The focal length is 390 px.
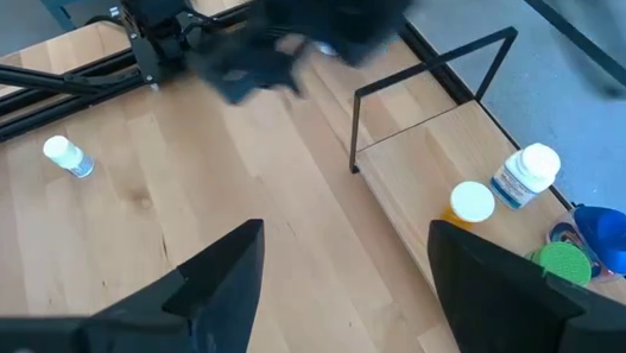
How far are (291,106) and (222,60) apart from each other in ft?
1.20

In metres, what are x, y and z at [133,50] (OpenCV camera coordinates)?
(-0.308, -0.216, 0.644)

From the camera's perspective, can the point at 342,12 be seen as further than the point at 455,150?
No

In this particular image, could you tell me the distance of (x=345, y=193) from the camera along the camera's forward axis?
1.787 ft

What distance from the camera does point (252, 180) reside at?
56.0 cm

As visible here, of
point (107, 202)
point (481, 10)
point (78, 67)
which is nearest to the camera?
point (107, 202)

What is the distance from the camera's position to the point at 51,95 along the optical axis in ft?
2.06

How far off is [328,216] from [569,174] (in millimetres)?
1222

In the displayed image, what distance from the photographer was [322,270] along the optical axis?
500 millimetres

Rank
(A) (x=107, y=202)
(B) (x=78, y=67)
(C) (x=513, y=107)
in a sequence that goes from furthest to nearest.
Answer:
(C) (x=513, y=107), (B) (x=78, y=67), (A) (x=107, y=202)

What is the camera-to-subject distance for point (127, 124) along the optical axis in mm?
612

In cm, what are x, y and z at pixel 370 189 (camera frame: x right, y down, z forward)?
(8.0, 1.8, 54.5)

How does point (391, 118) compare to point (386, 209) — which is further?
point (391, 118)

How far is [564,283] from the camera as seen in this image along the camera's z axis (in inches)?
2.67

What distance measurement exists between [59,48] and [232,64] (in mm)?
624

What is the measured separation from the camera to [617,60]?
1.55m

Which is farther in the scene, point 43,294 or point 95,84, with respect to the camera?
point 95,84

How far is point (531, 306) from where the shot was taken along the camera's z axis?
6.3 cm

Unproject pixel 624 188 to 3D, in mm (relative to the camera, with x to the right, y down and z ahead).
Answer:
(1086, 42, 1331)

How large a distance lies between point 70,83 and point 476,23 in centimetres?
164.4

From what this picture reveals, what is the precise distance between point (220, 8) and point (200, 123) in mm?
251

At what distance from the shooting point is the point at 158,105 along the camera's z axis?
0.62m
